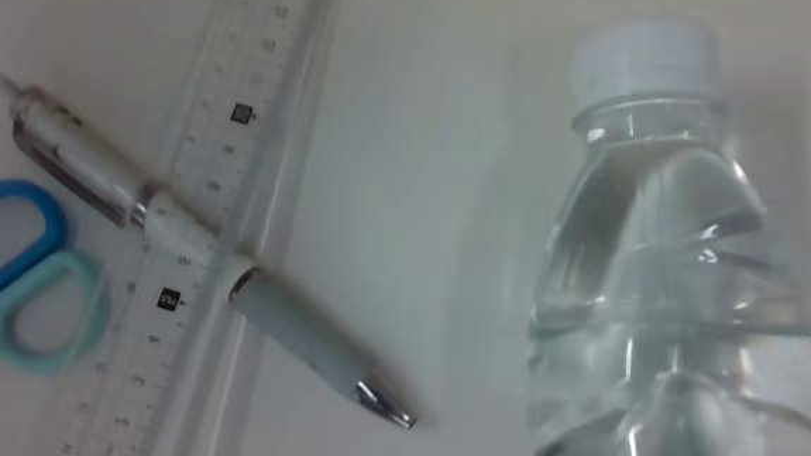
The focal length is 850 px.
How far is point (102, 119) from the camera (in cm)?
23.7
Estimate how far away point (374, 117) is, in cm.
22.4
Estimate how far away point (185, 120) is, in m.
0.23
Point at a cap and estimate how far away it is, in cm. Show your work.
Location: (650, 55)
Edge pixels: (641, 19), (646, 92)
Apparent size = √((646 − 641)² + (92 − 19)²) = 73 px
Actual size ≈ 1.7 cm
Distance from the camera = focal length × actual size / apparent size = 850 × 1.7 / 73 = 19.8 cm
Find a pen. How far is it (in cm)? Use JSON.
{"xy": [48, 133], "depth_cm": 23.2}
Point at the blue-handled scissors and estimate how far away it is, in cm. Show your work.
Location: (45, 261)
Edge pixels: (54, 199), (54, 370)
Apparent size = 370 − 199 = 171 px
Actual size ≈ 4.5 cm
Distance from the camera = focal length × actual size / apparent size = 850 × 4.5 / 171 = 22.4 cm
